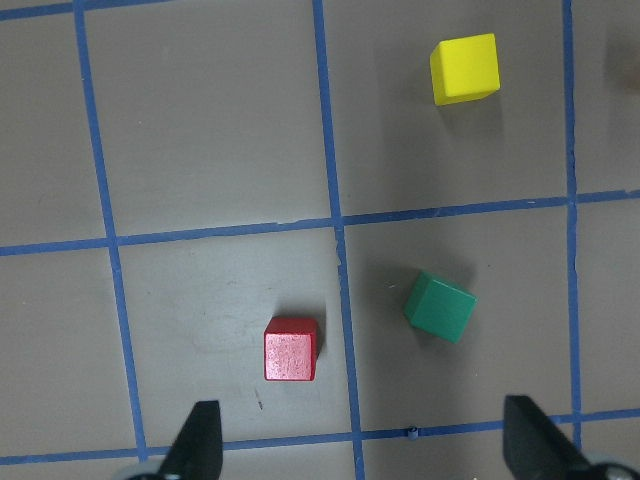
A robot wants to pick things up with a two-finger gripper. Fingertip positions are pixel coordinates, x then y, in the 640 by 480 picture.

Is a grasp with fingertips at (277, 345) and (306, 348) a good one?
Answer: No

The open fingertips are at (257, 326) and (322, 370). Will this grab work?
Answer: Yes

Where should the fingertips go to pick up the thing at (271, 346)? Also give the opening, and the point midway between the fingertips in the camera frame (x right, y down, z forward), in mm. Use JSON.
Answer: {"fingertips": [[258, 346], [325, 347]], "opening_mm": 69, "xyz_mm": [-32, 108, 478]}

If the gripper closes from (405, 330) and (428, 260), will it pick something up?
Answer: Yes

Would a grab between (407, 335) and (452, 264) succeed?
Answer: Yes

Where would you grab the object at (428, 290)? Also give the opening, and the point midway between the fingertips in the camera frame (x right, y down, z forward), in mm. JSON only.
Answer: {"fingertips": [[396, 313], [475, 290]], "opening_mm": 82, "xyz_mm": [114, 61, 469]}

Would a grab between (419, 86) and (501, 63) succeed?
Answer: Yes

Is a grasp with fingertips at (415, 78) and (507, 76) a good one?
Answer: Yes

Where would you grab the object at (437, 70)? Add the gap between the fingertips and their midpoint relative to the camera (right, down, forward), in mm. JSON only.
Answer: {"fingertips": [[436, 37], [484, 108]], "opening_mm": 82, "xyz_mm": [132, -161, 444]}

